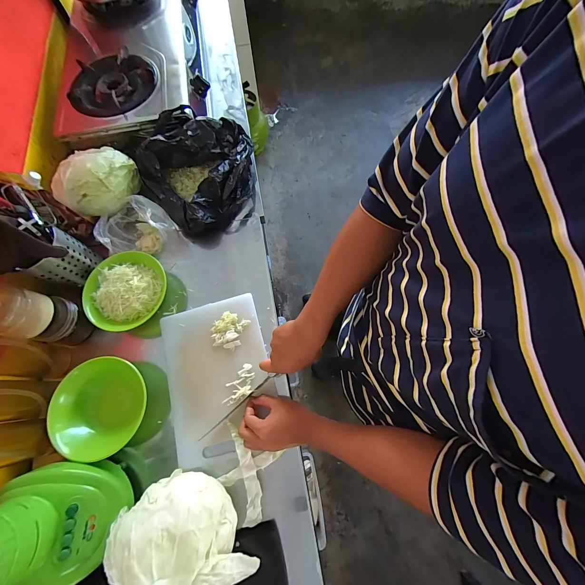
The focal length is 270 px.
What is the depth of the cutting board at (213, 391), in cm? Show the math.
Opposite edges: (180, 313), (198, 468)
True size ~ 31.6 cm
Size in the image = sqrt((198 - 180)**2 + (468 - 313)**2) = 156 px
Depth = focal length * true size / size in the image = 270 * 31.6 / 156 = 54.7 cm
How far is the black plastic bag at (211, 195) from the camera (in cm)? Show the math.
Opposite edges: (190, 107), (190, 237)
True size ~ 31.1 cm
Size in the image = 237 - 107 = 130 px
Depth = focal length * true size / size in the image = 270 * 31.1 / 130 = 64.6 cm
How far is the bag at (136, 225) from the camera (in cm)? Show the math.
Opposite edges: (110, 254), (162, 208)
True size ~ 15.7 cm
Size in the image = sqrt((162 - 110)**2 + (254 - 208)**2) = 69 px
Depth = focal length * true size / size in the image = 270 * 15.7 / 69 = 61.4 cm
